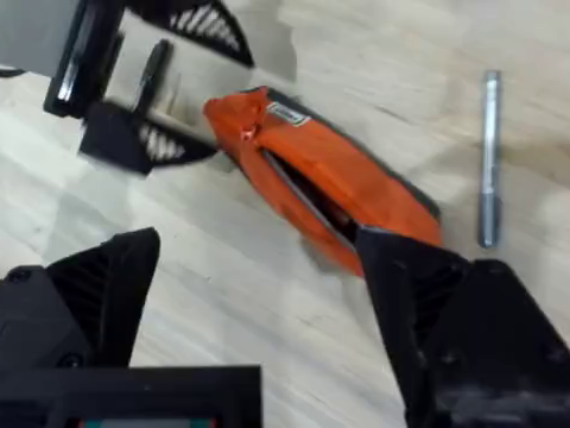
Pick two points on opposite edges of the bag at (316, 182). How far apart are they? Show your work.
Physical size: about 8.4 cm
Edge pixels: (288, 220), (350, 138)
Size in the image = sqrt((350 - 288)^2 + (220 - 138)^2) = 103 px
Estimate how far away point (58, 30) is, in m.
0.262
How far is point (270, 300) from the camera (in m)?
0.437
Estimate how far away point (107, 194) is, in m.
0.500
